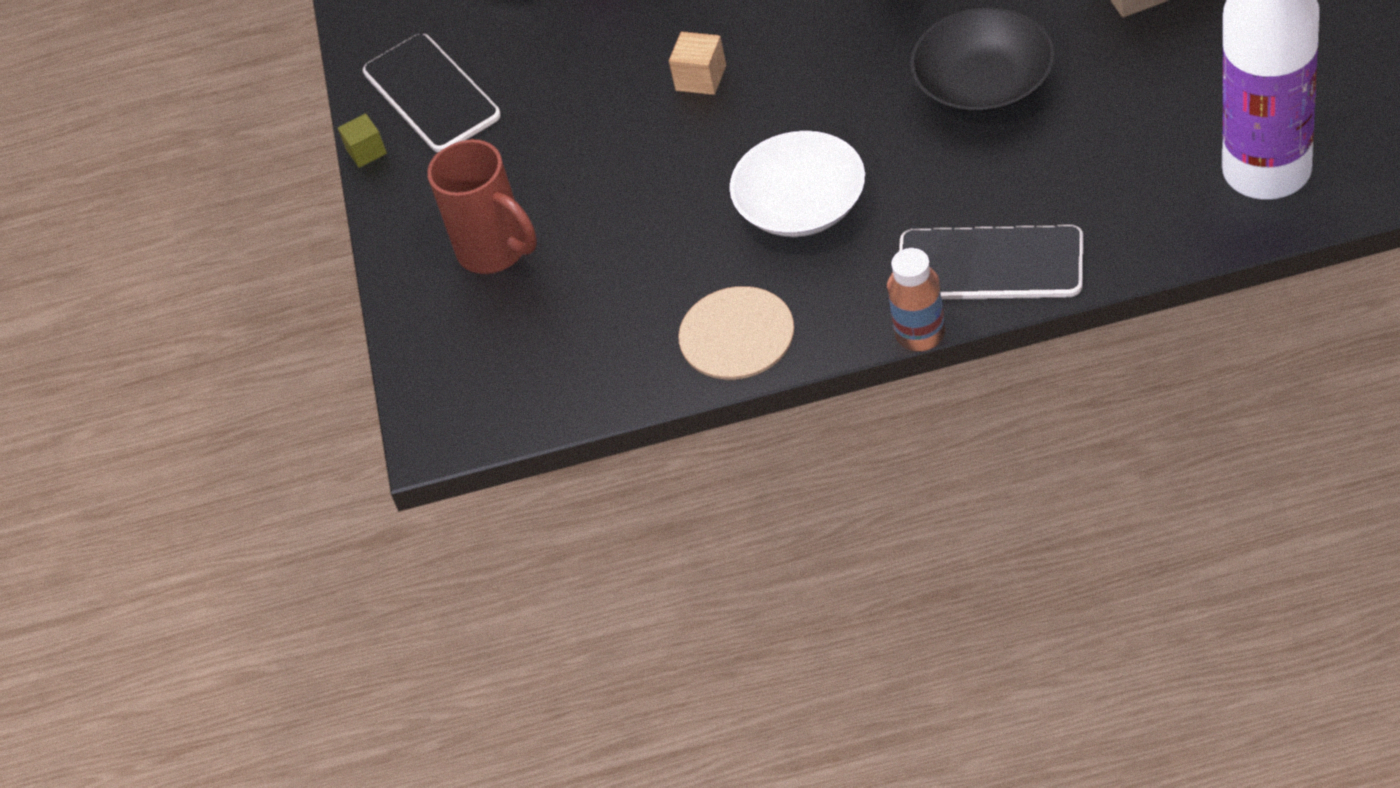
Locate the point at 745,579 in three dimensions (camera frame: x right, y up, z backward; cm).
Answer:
(5.1, -20.9, -282.7)

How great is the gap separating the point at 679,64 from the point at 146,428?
1083mm

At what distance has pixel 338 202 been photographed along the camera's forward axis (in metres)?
3.295

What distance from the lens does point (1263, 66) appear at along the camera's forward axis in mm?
2039

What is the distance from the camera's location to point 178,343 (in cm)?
318.6

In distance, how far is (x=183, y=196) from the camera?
334.8cm

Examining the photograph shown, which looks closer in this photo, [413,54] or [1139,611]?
[413,54]

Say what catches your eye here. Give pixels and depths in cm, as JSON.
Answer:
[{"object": "block", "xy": [362, 140], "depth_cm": 234.3}, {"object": "bottle", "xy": [915, 301], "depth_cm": 207.1}]

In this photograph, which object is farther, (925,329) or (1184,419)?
(1184,419)

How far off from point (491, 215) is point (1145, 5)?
25.28 inches

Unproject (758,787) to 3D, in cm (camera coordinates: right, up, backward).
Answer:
(6.2, -41.8, -266.1)

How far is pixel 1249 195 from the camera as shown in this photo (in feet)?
7.109

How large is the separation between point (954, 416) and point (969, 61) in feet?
2.272

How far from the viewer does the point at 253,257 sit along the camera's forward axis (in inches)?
128.28

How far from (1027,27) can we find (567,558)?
0.906 m

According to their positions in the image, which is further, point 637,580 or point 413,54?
point 637,580

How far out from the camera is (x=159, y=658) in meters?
2.888

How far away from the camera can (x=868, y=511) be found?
2857mm
